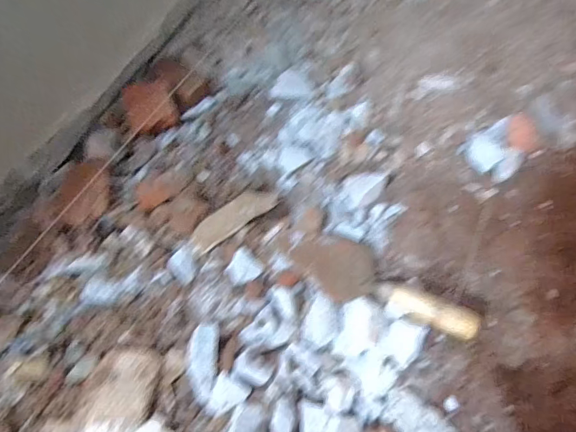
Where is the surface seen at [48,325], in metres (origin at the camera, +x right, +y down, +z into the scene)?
(-0.367, 0.169, 0.586)

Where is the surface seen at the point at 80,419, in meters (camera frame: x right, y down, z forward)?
(-0.272, 0.268, 0.499)

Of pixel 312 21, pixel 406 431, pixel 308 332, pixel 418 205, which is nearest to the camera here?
pixel 406 431

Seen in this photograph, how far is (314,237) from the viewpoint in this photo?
574 mm

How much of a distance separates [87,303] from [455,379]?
554mm

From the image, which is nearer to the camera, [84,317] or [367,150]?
[84,317]

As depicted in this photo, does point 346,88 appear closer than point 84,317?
No

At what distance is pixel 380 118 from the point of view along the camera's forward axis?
708 mm

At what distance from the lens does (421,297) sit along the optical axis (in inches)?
18.76

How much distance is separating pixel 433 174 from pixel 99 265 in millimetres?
598

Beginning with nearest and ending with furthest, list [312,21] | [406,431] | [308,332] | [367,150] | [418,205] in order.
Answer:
[406,431], [308,332], [418,205], [367,150], [312,21]

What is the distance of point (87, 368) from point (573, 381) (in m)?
0.69

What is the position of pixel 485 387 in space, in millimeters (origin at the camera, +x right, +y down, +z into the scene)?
(277, 240, 493)

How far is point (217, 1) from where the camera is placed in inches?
34.48

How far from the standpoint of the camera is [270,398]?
515 millimetres

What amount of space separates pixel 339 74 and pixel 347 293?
0.46 metres

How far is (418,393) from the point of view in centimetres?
47.9

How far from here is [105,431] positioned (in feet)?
1.61

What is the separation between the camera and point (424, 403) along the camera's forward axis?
1.559ft

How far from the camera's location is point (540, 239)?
1.881 feet

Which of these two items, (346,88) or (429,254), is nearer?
(429,254)

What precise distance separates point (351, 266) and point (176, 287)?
0.28 meters

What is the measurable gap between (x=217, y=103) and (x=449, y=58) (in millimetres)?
501
